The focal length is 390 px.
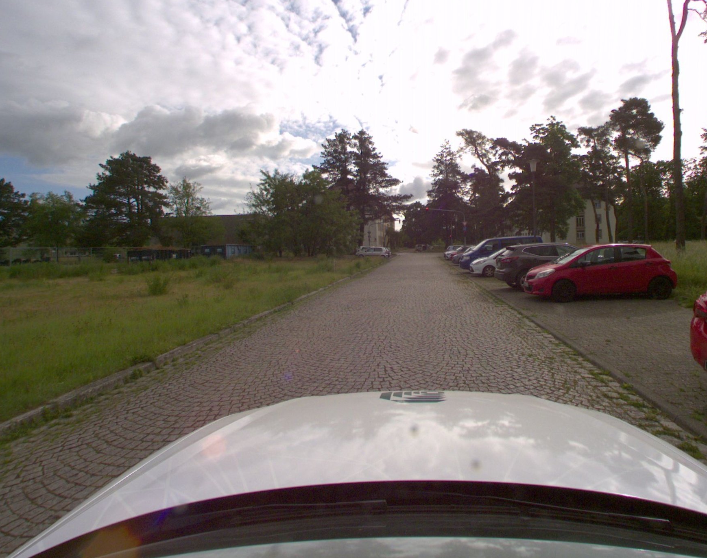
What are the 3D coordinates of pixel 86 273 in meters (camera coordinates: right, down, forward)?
(-14.91, -0.43, 24.85)

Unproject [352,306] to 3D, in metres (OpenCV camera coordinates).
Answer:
(0.06, 0.71, 10.89)

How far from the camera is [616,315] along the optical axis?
7.72m

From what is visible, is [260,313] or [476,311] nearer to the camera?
[476,311]

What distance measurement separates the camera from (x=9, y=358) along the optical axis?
6363 mm

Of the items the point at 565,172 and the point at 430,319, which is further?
the point at 565,172

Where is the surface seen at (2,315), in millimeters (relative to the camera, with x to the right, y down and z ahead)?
(-8912, 841, 11699)

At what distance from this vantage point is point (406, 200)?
66351 mm

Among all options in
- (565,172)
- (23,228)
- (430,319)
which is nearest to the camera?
(430,319)

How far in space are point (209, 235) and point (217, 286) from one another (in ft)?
199

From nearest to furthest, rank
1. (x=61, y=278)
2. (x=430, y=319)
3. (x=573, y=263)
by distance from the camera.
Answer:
(x=430, y=319) → (x=573, y=263) → (x=61, y=278)

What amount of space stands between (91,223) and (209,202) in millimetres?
17488

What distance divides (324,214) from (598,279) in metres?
35.6

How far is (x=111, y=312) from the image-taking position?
10871 millimetres

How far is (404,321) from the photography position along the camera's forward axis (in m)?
8.07

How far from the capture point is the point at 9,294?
1733cm

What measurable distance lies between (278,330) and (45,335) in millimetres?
3981

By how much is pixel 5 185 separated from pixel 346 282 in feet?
300

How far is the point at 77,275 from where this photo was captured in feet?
80.2

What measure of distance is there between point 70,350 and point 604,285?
11.2 meters

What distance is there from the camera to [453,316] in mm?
8327

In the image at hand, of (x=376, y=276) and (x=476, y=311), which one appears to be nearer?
(x=476, y=311)

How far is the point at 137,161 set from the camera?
74417 mm
